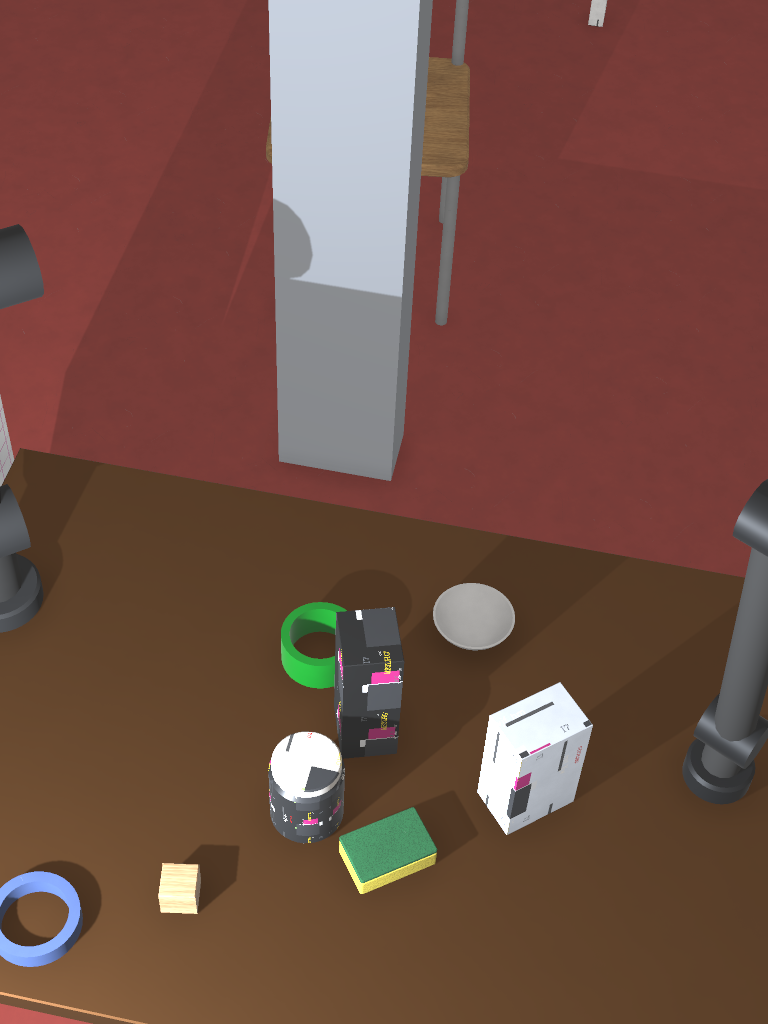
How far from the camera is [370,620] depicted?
5.679 ft

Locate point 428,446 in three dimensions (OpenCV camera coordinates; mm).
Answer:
(98, -145, 3391)

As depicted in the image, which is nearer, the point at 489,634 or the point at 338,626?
the point at 338,626

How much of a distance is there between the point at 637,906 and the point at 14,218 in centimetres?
271.1

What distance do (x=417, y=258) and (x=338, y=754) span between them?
2285mm

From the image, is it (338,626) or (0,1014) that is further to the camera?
(0,1014)

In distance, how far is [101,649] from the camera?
192.6 centimetres

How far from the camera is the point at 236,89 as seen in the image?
166.98 inches

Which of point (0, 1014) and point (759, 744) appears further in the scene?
point (0, 1014)

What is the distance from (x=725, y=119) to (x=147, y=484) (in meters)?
2.685

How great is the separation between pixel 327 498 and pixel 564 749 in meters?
1.648

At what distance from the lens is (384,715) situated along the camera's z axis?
1.775 metres

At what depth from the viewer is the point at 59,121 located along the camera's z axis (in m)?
4.116

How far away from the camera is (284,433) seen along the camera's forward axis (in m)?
3.270

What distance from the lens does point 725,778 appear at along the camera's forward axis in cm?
179.7

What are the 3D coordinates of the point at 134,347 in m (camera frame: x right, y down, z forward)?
(-0.578, -0.381, 3.561)

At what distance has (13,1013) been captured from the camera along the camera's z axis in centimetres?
252.7
